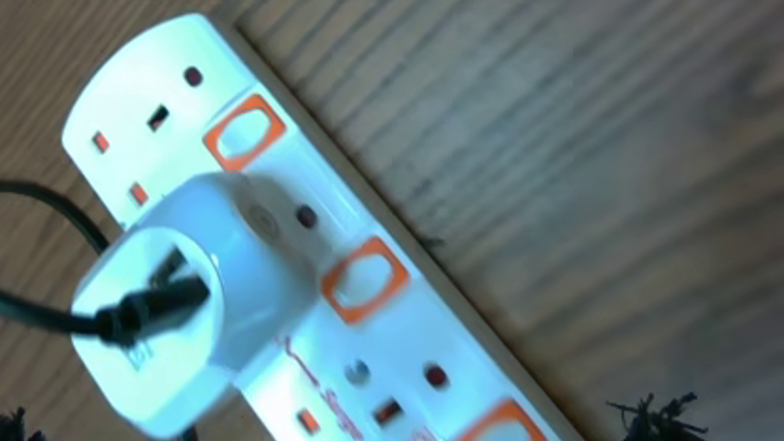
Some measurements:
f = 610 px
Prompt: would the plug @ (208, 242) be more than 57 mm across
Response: no

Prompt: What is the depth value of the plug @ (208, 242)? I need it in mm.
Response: 142

